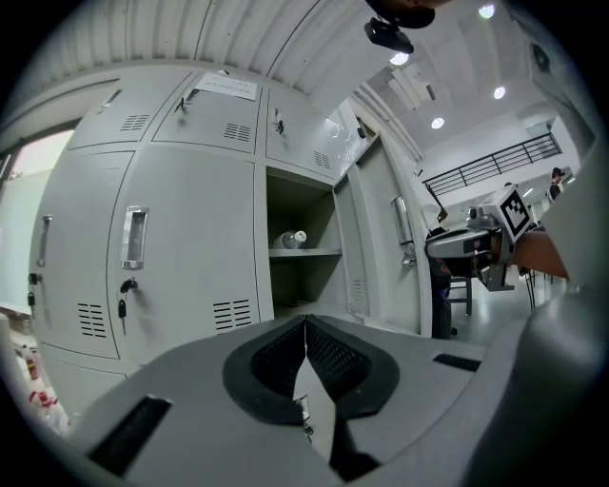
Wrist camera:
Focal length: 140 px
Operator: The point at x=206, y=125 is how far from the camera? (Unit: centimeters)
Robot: 26.6 centimetres.
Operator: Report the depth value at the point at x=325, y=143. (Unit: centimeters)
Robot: 51.3 centimetres.
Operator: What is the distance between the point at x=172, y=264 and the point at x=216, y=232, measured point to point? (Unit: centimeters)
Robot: 9.9 centimetres.
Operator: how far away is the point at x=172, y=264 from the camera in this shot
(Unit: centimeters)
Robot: 19.5 centimetres.
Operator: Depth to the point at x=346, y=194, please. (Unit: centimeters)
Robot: 43.1 centimetres.
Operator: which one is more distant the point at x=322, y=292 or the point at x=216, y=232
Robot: The point at x=322, y=292.
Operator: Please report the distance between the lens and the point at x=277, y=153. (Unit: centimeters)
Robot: 36.9 centimetres.
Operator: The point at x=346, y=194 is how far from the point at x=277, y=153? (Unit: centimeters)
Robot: 24.4 centimetres.
